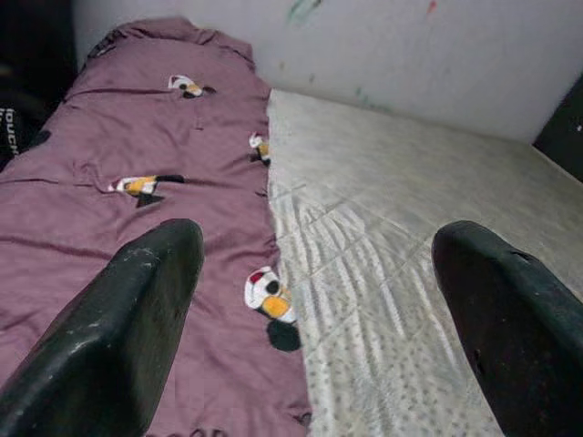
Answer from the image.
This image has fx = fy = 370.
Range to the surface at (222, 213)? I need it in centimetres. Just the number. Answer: 65
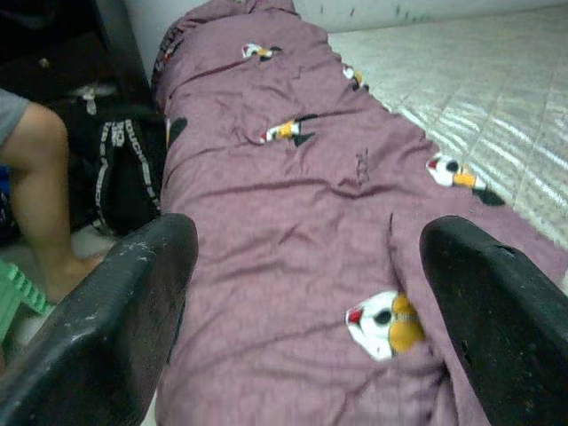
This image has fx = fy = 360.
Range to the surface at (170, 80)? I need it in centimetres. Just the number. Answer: 101
